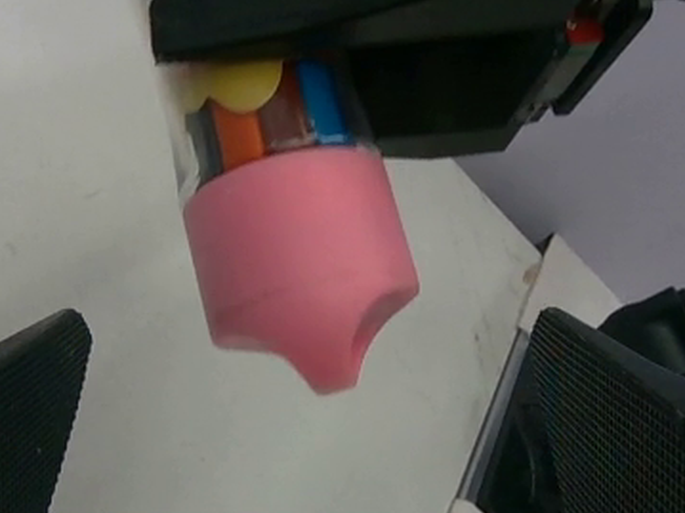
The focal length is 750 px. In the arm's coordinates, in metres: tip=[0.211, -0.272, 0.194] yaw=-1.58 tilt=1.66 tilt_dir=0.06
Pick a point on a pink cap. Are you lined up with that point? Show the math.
Pink cap: pixel (292, 256)
Where the gripper would land, going straight down: (300, 364)
Error right in the picture ≈ -0.019 m
Error up in the picture ≈ 0.000 m
Picture right, in the arm's axes = (cos(yaw), sin(yaw)) = (cos(-1.58), sin(-1.58)) = (-0.009, -1.000)
Picture up, in the arm's axes = (-sin(yaw), cos(yaw)) = (1.000, -0.009)
Move = error right × picture right + error up × picture up = -0.019 × (-0.009, -1.000) + 0.000 × (1.000, -0.009) = (0.000, 0.019) m
Target = tip + move = (0.211, -0.272) + (0.000, 0.019) = (0.211, -0.253) m
Distance to move = √(0.000² + 0.019²) = 0.019 m
Lined up (within 0.02 m)? 0.019 < 0.02, so yes
